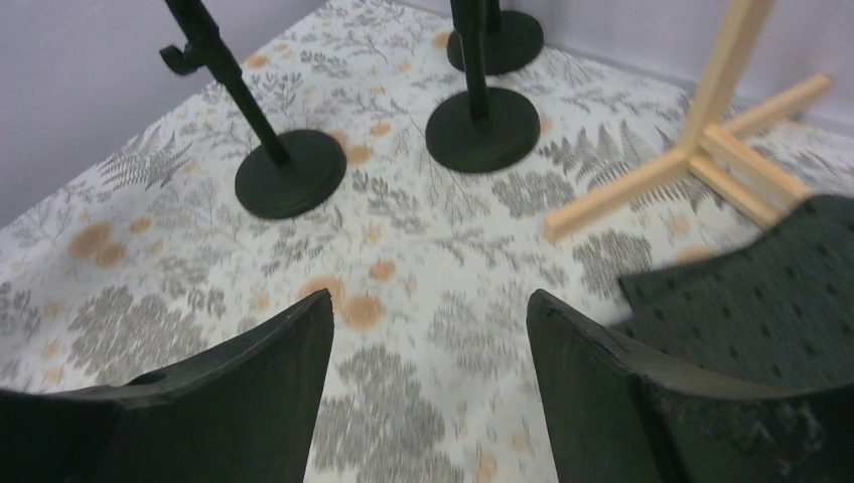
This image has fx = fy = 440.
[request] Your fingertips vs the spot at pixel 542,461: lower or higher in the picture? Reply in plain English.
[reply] The fingertips are higher in the picture.
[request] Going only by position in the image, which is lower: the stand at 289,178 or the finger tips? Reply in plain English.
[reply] The finger tips are lower in the image.
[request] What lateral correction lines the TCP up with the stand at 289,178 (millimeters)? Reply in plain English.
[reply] That's 133 mm left.
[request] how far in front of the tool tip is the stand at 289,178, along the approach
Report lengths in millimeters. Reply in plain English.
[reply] 231 mm forward.
